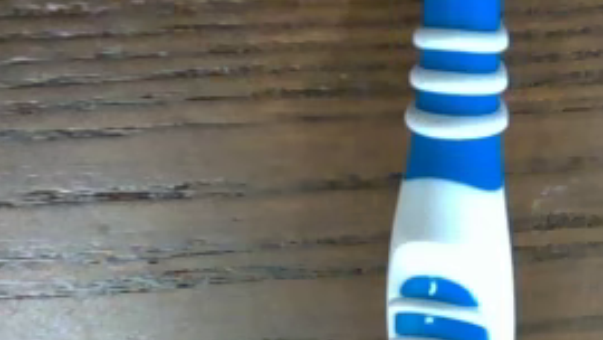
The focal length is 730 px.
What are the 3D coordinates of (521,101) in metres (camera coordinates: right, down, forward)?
(0.022, -0.007, 0.070)

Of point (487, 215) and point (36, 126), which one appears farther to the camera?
point (36, 126)

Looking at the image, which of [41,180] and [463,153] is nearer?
[463,153]

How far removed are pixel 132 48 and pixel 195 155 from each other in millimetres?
12

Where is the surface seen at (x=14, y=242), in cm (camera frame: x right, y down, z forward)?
(-3.1, 0.8, 8.9)

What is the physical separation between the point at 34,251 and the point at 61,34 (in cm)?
2.6

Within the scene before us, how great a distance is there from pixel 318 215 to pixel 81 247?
0.089 ft

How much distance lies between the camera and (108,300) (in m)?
0.090

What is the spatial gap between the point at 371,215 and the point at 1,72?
39 mm

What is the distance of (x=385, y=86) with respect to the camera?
72 millimetres

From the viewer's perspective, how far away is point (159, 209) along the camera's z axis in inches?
3.29

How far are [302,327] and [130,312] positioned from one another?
2.0 cm

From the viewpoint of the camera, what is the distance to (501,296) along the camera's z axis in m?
0.062

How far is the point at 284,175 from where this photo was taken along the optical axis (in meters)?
0.079

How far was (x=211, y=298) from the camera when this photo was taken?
87 millimetres

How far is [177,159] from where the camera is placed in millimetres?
80

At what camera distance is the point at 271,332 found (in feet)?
0.289

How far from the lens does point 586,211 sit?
7.4cm

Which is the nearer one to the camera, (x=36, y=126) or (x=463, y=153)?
(x=463, y=153)

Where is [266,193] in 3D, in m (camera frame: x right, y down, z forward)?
(-0.003, 0.003, 0.080)
